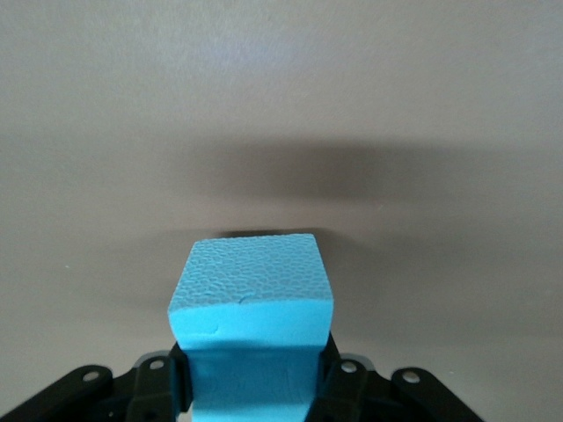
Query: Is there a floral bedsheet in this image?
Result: No.
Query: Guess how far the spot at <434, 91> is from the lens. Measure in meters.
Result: Relative to the camera, the spot at <434, 91> sits at a depth of 0.176 metres.
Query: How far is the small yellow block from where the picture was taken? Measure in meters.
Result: I'd need a view that shows the small yellow block, and this one doesn't.
